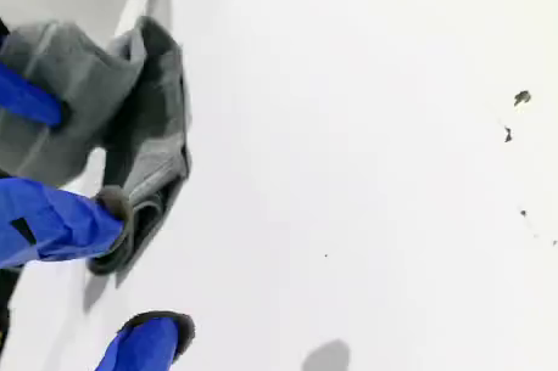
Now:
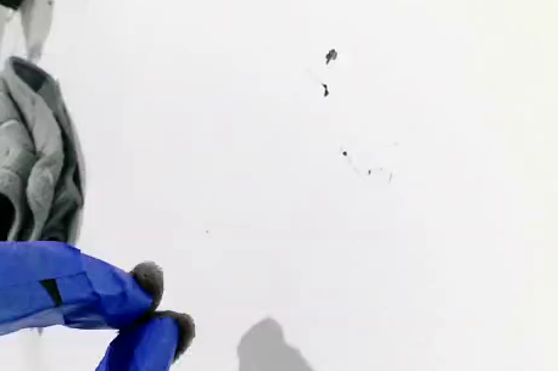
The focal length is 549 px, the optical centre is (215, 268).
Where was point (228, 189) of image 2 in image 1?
[364, 220]
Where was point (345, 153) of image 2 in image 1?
[523, 213]
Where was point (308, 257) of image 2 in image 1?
[454, 320]
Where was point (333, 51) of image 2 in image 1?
[525, 93]
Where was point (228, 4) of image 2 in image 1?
[398, 18]
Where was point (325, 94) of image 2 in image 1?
[507, 139]
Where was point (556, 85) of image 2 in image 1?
out of view
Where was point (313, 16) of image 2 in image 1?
[506, 48]
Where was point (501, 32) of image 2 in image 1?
out of view
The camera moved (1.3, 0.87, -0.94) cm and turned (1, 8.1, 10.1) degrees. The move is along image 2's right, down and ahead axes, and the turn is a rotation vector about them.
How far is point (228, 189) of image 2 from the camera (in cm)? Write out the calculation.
Same point in image 1: (364, 220)
Lens distortion: small
Corrected for the turn = (364, 220) rotated by (-1, -8.1, -10.1) degrees = (274, 213)
Parallax in x = 274 − 228 = 46 px
Pixels from centre = 274 − 215 = 59 px
Depth = (focal length × move right − pixels from centre × move ahead) / parallax = (549 × 1.3 − 59 × (-0.94)) / 46 = (713.7 − (-55.46)) / 46 = 769.16 / 46 = 16.7 cm
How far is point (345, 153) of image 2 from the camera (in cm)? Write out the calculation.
Same point in image 1: (523, 213)
Lens distortion: small
Corrected for the turn = (523, 213) rotated by (-1, -8.1, -10.1) degrees = (415, 183)
Parallax in x = 415 − 345 = 70 px
Pixels from centre = 415 − 215 = 200 px
Depth = (focal length × move right − pixels from centre × move ahead) / parallax = (549 × 1.3 − 200 × (-0.94)) / 70 = (713.7 − (-188)) / 70 = 901.7 / 70 = 12.9 cm
